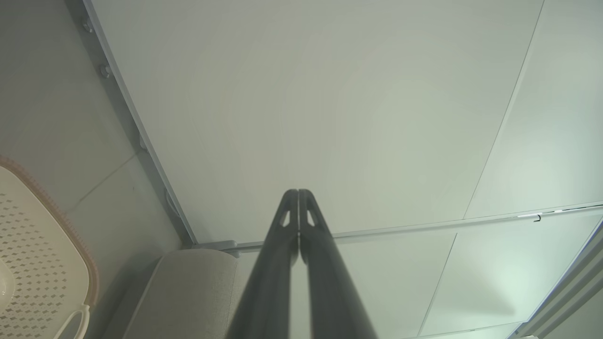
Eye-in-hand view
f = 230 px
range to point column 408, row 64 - 0.635 meters
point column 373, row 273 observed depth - 1.143 meters
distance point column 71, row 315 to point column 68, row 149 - 0.365 meters
